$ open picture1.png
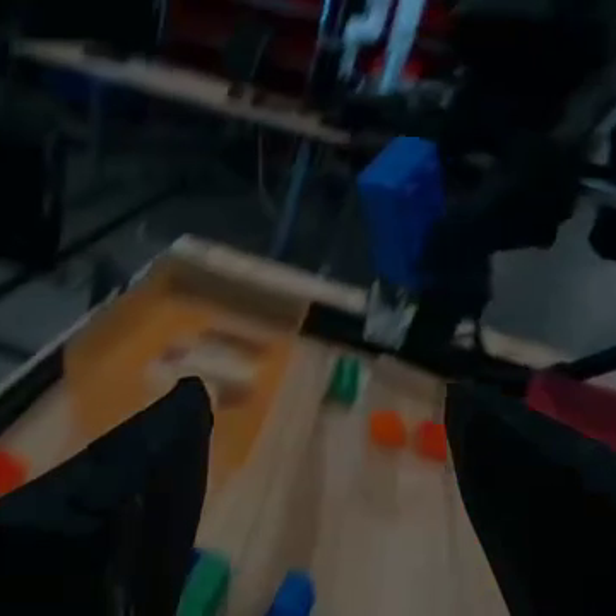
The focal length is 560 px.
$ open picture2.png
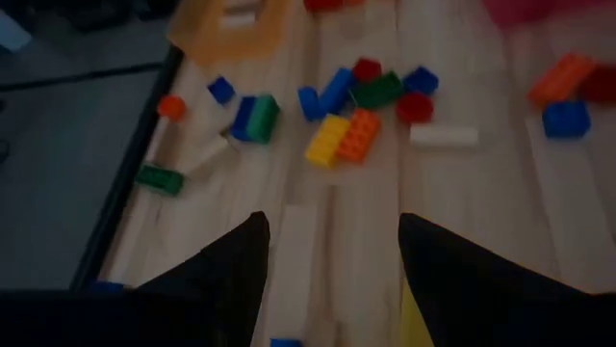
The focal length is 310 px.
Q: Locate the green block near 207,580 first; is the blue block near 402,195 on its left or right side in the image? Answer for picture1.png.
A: right
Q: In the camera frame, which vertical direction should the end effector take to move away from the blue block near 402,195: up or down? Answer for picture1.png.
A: down
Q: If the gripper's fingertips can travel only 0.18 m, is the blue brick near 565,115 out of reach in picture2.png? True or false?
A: true
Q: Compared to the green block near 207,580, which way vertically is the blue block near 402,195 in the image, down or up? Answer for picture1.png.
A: up
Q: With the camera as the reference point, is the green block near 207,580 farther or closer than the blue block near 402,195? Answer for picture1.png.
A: farther
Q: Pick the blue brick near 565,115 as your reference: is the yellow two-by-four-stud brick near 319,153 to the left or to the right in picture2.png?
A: left
